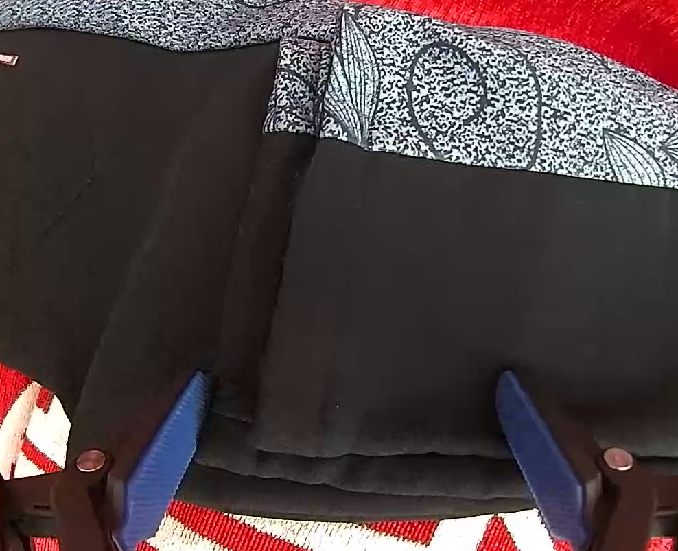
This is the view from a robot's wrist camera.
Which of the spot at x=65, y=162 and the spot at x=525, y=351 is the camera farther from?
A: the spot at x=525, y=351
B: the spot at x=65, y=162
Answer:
B
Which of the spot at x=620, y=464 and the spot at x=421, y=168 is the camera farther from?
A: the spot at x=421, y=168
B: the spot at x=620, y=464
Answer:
A
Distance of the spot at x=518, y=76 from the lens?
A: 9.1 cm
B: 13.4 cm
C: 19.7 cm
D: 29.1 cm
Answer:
B
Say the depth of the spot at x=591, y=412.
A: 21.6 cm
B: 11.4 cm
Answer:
B
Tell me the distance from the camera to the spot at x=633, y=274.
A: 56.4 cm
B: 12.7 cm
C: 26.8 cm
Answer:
B
